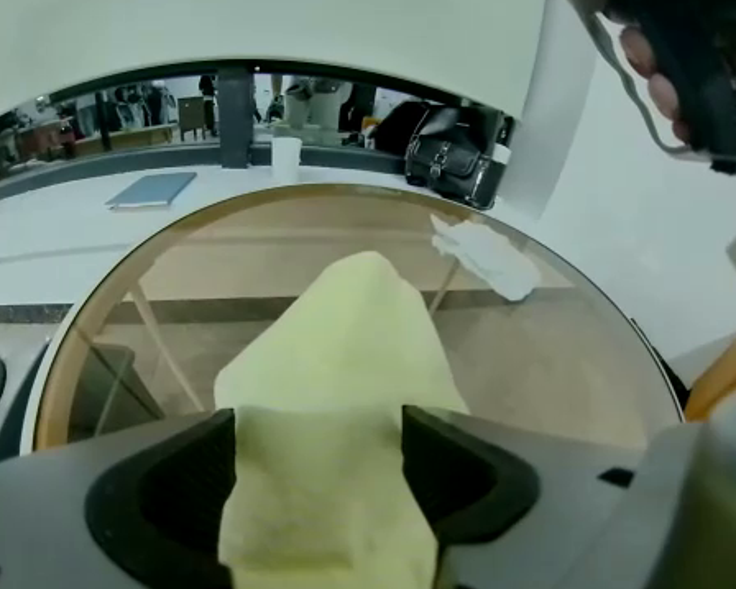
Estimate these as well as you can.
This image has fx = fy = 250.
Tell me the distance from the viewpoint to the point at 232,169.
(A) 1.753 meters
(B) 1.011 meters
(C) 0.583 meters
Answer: (C) 0.583 meters
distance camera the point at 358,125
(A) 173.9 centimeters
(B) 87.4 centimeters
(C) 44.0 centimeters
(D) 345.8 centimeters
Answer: (D) 345.8 centimeters
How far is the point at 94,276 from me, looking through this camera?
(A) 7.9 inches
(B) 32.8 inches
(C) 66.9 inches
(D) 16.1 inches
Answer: (D) 16.1 inches
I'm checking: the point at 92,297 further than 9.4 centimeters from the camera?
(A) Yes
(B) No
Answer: (A) Yes
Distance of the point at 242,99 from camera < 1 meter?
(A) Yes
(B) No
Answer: (A) Yes
